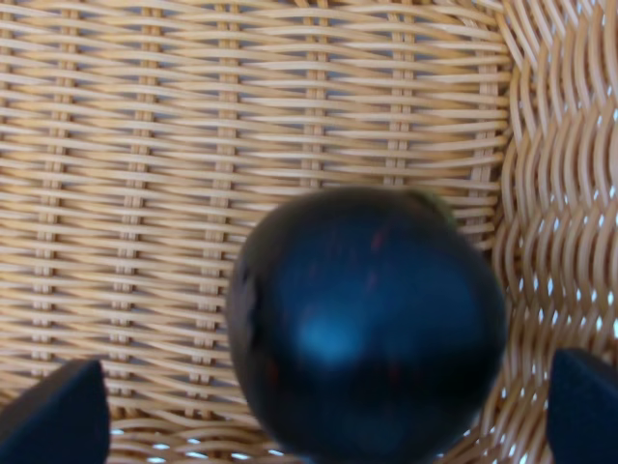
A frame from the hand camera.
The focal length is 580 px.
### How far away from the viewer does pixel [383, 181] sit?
6.9 in.

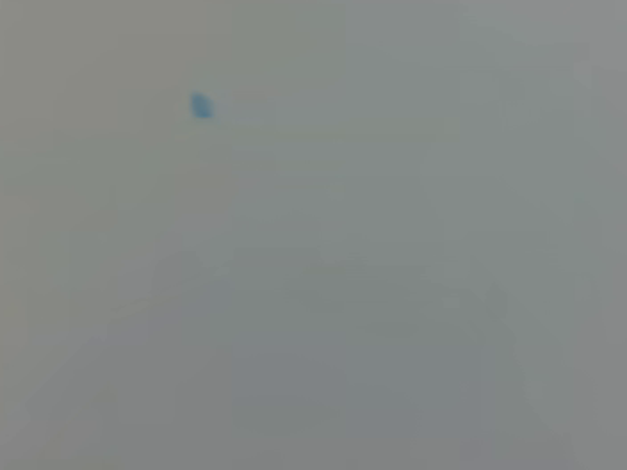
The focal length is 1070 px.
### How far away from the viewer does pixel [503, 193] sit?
15.5 in.

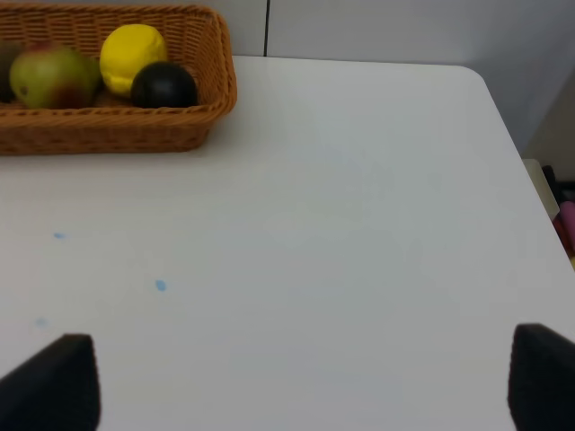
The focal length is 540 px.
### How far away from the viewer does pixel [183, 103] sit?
20.5 in.

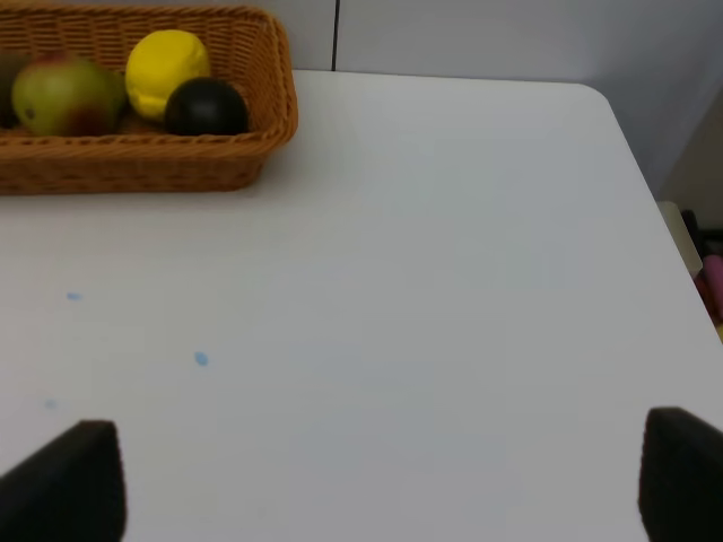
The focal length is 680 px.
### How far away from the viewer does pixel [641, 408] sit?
17.6 in.

